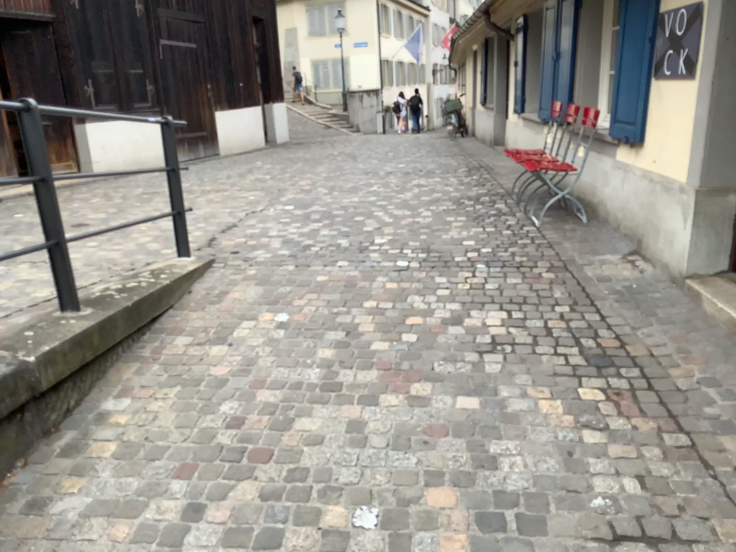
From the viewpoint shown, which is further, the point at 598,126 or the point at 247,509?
the point at 598,126

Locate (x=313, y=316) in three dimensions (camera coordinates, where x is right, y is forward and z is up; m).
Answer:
(-0.28, 3.44, -0.23)

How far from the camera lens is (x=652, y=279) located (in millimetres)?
3613

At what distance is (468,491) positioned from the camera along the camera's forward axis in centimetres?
203

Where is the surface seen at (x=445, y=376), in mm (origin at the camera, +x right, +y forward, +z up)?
(383, 2742, -458)

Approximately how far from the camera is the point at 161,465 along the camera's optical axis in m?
2.22

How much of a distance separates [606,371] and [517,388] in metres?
0.44

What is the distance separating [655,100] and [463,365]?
2.18 metres

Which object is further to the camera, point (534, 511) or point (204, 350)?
point (204, 350)

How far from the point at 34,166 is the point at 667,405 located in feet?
9.51

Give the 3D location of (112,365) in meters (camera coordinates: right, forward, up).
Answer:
(-1.24, 2.98, -0.44)

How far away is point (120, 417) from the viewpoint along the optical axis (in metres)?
2.54

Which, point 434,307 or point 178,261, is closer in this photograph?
point 434,307

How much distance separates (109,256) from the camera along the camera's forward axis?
14.9ft

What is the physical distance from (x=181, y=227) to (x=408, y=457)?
273cm

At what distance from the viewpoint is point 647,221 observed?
380cm

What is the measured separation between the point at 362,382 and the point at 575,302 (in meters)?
1.45

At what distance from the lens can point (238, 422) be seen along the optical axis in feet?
8.09

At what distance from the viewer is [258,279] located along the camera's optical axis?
405cm

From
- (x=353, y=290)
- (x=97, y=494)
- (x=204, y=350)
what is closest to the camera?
(x=97, y=494)

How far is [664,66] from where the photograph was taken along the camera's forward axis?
356cm

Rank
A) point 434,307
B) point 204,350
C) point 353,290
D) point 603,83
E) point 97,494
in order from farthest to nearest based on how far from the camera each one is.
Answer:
point 603,83
point 353,290
point 434,307
point 204,350
point 97,494

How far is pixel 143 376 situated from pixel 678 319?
106 inches
